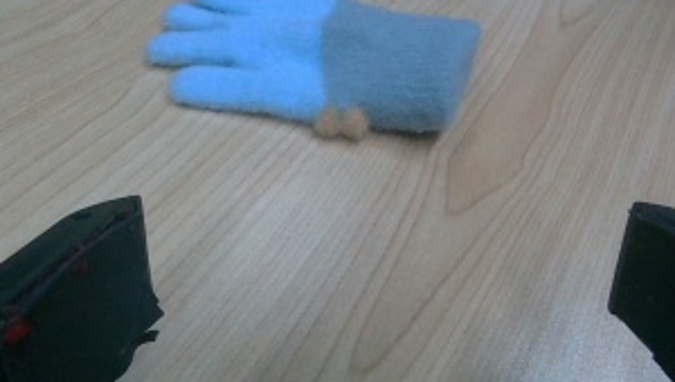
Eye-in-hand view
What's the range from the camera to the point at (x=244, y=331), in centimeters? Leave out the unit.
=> 12.4
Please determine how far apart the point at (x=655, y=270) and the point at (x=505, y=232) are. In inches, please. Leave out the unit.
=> 2.6
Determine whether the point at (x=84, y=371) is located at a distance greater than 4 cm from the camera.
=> Yes
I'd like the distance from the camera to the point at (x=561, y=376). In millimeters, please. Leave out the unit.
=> 118
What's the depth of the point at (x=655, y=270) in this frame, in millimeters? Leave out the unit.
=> 81
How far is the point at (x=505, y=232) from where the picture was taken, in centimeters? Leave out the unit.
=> 14.6
